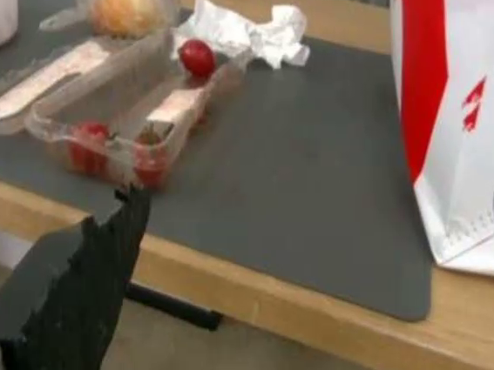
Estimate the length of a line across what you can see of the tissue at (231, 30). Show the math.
True span ≈ 14.6 cm
Opposite edges: (181, 24), (300, 39)
Apparent span = sqrt((300 - 181)^2 + (39 - 24)^2) = 120 px
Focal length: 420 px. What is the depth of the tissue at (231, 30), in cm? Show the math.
Depth = focal length * true span / apparent span = 420 * 14.6 / 120 = 51.1 cm
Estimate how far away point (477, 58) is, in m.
0.224
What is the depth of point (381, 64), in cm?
53.0
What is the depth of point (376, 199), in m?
0.316
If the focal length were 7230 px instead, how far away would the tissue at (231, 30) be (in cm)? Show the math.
Depth = focal length * true span / apparent span = 7230 * 14.6 / 120 = 879.6 cm
